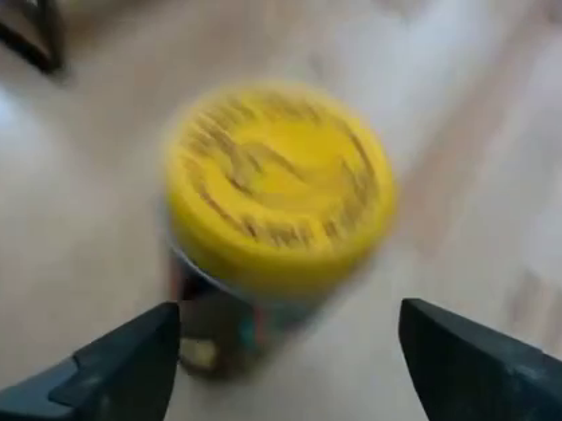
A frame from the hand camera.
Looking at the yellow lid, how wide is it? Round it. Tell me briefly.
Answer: A grasp on the yellow lid requires a jaw opening of about 5 cm.
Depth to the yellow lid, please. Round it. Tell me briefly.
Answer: Along the camera's viewing axis, the yellow lid is 9 cm out.
